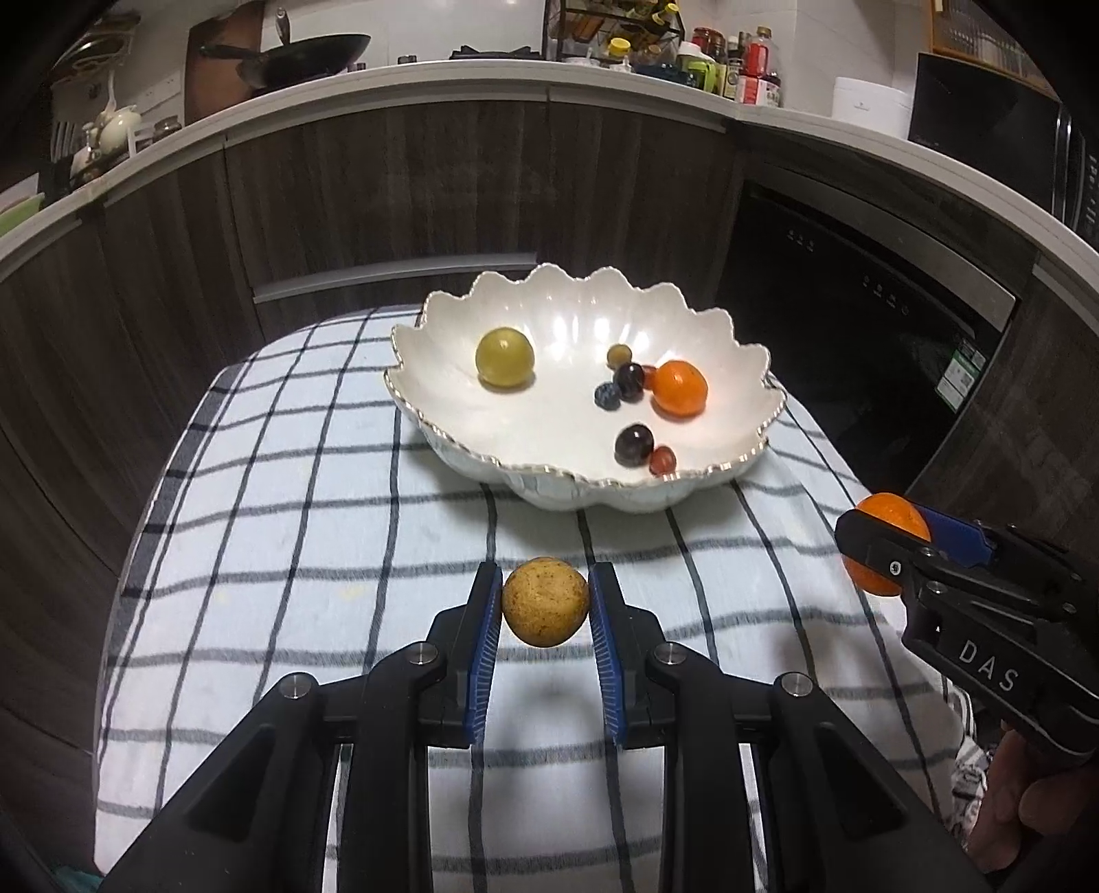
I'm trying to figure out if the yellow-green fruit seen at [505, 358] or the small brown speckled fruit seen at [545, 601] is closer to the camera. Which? small brown speckled fruit
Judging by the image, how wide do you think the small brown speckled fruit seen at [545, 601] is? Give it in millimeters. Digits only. 25
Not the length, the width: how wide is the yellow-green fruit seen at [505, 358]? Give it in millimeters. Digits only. 47
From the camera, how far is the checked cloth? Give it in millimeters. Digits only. 226
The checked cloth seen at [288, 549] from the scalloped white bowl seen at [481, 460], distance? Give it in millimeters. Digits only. 140
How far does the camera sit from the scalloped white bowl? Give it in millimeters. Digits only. 211
